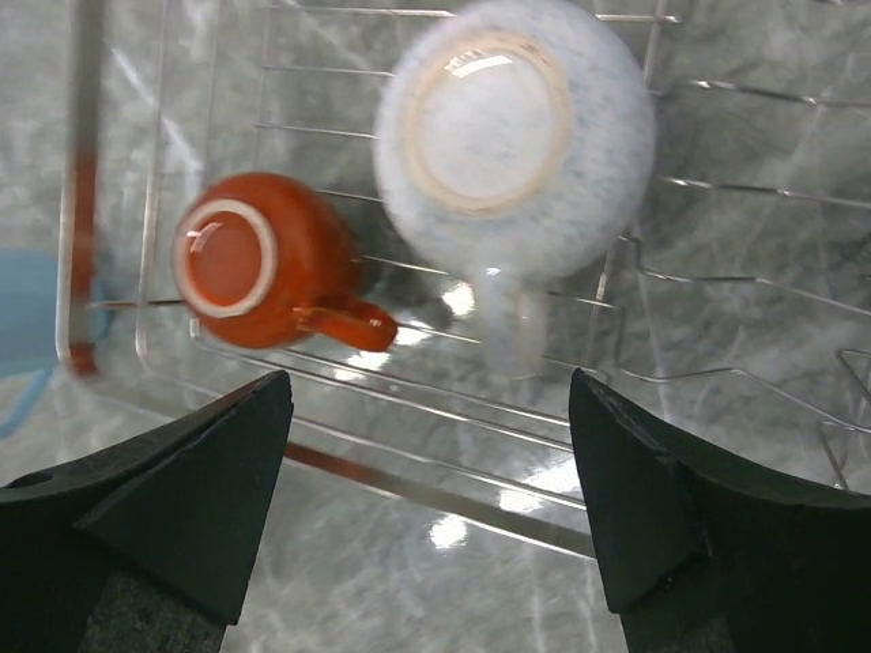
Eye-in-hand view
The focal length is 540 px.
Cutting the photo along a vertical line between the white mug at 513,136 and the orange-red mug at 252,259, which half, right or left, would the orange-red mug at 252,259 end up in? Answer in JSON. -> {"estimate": "left"}
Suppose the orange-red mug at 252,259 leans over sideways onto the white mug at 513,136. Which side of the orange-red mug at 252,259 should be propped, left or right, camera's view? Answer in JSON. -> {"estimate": "right"}
